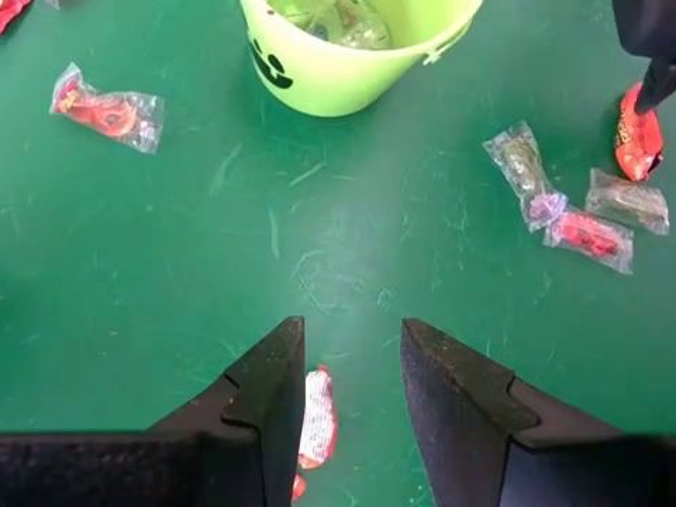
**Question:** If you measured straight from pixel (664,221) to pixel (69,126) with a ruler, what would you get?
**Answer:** Going straight from pixel (664,221) to pixel (69,126) covers 46.0 cm.

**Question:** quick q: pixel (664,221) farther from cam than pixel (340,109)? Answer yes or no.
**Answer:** Yes

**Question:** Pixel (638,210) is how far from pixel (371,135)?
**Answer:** The estimated distance from pixel (638,210) to pixel (371,135) is 22.7 cm.

